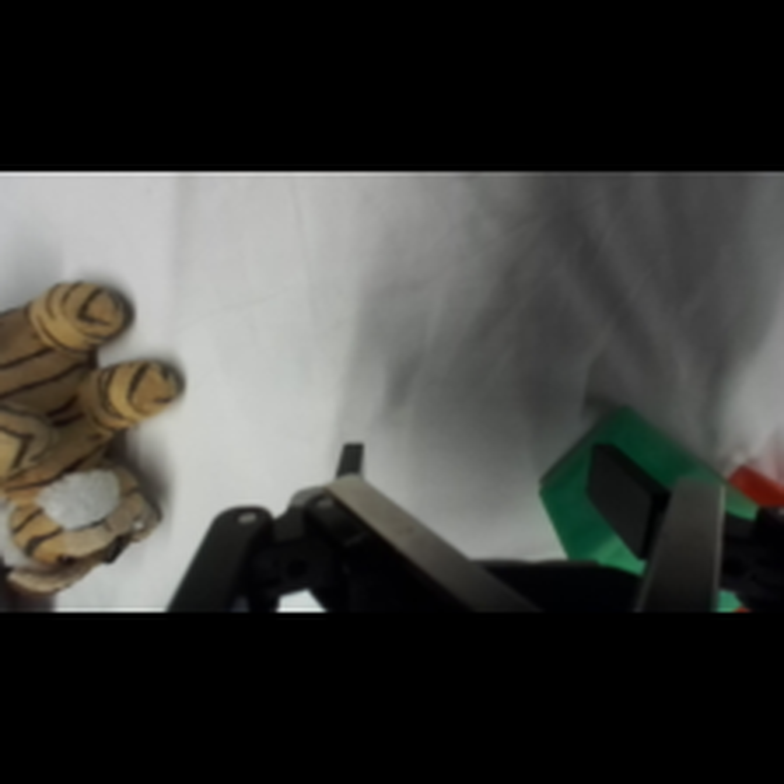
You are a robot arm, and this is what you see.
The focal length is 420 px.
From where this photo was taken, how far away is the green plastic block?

Maybe 16.4 cm.

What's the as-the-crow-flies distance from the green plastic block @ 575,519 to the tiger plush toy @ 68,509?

The distance is about 22.0 cm.

